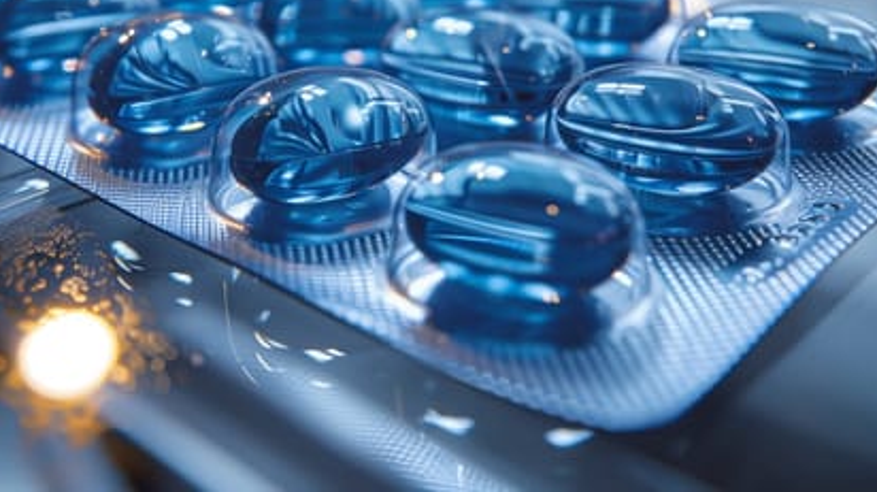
The spot at (577, 384) is at a depth of 0.10 meters.
The camera's distance to the translucent blue pill at pixel (514, 239) comes out to 0.10 meters.
Looking through the camera, the spot at (782, 182) is about 0.11 meters away.
The camera sees the spot at (680, 165) at a depth of 0.11 meters.
The z-distance from the camera to the spot at (835, 333) is 0.10 meters.
